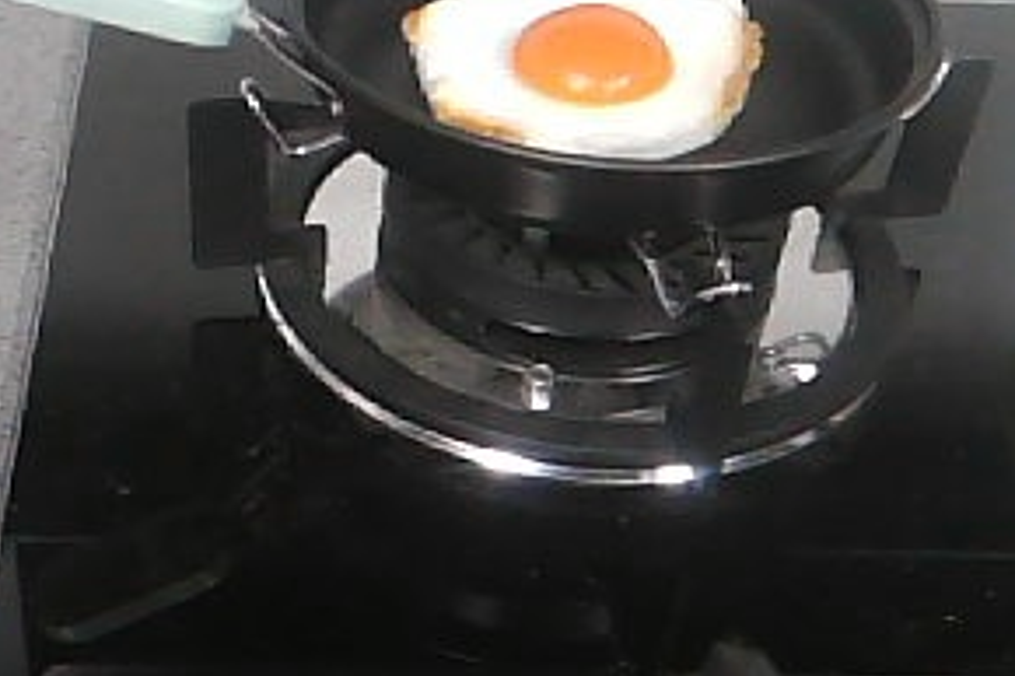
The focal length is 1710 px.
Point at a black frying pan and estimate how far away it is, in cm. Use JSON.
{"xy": [848, 12], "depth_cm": 45.7}
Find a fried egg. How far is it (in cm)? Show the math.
Pixel: (568, 57)
Opposite edges: (409, 44), (755, 67)
Size in pixels = √((755 − 409)² + (67 − 44)²) = 347 px
True size ≈ 8.9 cm
Depth = focal length × true size ÷ size in pixels = 1710 × 8.9 ÷ 347 = 43.9 cm
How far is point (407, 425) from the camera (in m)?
0.428
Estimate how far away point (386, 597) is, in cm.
39.5
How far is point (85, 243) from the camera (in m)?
0.492
